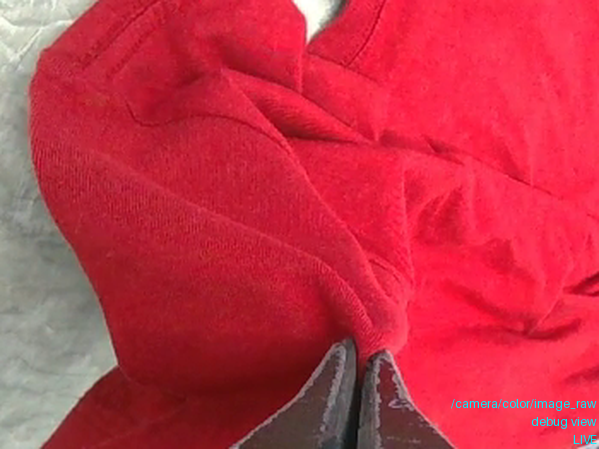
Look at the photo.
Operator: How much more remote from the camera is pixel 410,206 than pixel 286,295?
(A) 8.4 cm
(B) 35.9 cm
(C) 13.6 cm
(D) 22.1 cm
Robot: (C)
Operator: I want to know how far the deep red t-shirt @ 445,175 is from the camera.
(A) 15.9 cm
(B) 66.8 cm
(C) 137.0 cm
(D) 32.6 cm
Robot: (D)
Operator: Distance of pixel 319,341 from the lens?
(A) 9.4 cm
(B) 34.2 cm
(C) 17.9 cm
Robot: (C)
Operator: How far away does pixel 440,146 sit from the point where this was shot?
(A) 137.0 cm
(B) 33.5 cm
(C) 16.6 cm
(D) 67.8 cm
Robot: (B)
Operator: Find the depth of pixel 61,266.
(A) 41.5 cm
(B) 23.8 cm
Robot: (B)
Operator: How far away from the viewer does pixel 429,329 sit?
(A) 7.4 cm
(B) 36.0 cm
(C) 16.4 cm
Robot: (B)
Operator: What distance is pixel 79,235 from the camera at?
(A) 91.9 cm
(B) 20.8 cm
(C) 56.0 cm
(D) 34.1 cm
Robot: (B)
